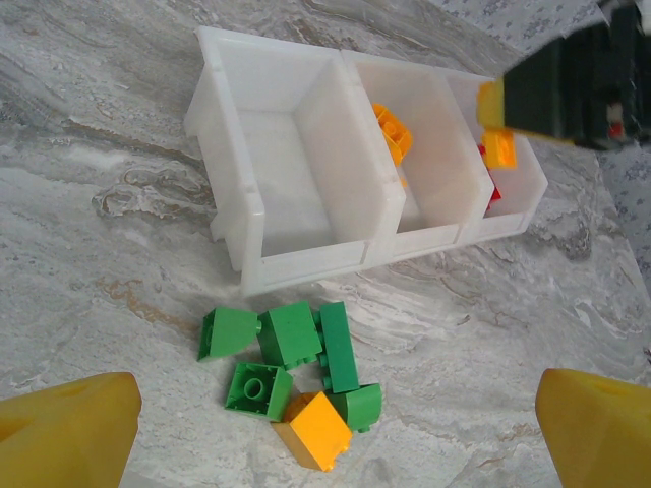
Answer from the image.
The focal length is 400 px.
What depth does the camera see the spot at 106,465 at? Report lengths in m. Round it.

I'd say 0.08m.

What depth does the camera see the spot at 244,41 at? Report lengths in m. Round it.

I'd say 0.28m.

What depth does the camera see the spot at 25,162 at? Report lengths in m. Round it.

I'd say 0.26m.

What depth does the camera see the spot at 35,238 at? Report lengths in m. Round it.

I'd say 0.24m.

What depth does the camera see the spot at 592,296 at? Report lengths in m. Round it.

I'd say 0.57m.

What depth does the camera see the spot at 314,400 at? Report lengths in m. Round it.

I'd say 0.27m.

